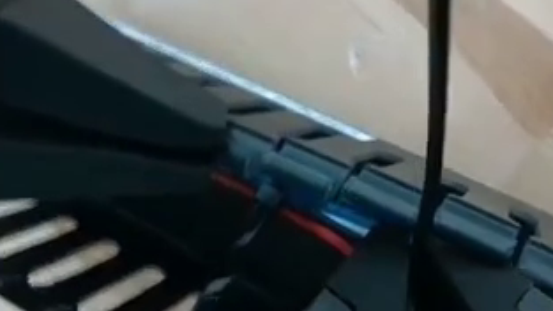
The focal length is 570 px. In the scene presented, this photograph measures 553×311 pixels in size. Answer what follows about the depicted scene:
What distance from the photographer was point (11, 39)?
0.283ft

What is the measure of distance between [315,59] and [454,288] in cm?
8.4

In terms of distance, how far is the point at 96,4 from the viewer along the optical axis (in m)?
0.176

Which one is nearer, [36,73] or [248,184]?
[36,73]

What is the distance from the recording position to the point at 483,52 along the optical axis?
123 mm

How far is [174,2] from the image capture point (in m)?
0.162

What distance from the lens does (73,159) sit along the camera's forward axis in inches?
3.56

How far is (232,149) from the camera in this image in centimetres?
10.9

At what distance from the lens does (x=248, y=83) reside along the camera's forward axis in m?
0.154

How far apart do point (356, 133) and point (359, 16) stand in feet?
0.093

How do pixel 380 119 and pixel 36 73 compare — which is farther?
pixel 380 119

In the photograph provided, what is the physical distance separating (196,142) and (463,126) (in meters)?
0.061

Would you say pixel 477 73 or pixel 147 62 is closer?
pixel 147 62

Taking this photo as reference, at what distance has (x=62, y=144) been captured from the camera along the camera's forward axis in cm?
9.0

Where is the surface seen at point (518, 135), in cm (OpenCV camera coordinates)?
(5.4, -0.5, 12.1)

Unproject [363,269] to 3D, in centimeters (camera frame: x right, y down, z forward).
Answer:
(1.2, 1.6, 7.9)

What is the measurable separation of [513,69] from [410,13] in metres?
0.027
